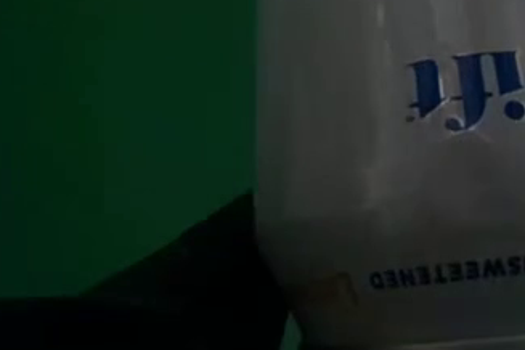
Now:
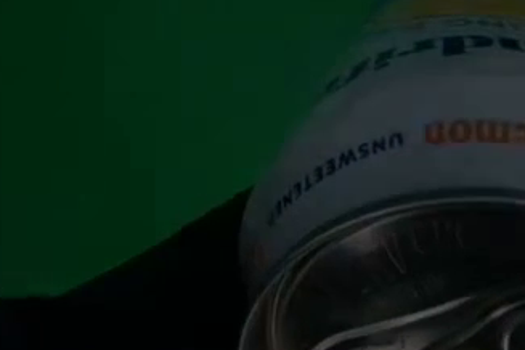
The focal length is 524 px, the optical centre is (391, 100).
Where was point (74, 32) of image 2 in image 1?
[21, 58]
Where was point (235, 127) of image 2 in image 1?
[190, 179]
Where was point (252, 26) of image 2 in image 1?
[221, 63]
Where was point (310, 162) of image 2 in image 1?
on the gripper
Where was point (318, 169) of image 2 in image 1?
on the gripper
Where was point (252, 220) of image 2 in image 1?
on the gripper
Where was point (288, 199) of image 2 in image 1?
on the gripper
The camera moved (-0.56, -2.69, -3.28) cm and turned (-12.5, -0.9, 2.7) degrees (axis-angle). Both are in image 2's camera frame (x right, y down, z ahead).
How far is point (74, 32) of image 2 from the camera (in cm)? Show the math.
In image 1: (21, 58)
Lens distortion: small
With the camera's turn undone = (21, 58) rotated by (12.5, 0.9, -2.7) degrees = (15, -42)
Parallax in y = -42 - 32 = -74 px
Pixels from centre = -42 - 100 = -142 px
Depth = (focal length × move down - pixels from centre × move ahead) / parallax = (524 × (-2.69) - (-142) × (-3.28)) / (-74) = (-1409.56 - 465.76) / (-74) = -1875.32 / (-74) = 25.3 cm
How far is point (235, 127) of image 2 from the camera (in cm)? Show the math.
In image 1: (190, 179)
Lens distortion: small
With the camera's turn undone = (190, 179) rotated by (12.5, 0.9, -2.7) degrees = (203, 73)
Parallax in y = 73 - 127 = -54 px
Pixels from centre = 73 - 100 = -27 px
Depth = (focal length × move down - pixels from centre × move ahead) / parallax = (524 × (-2.69) - (-27) × (-3.28)) / (-54) = (-1409.56 - 88.56) / (-54) = -1498.12 / (-54) = 27.7 cm
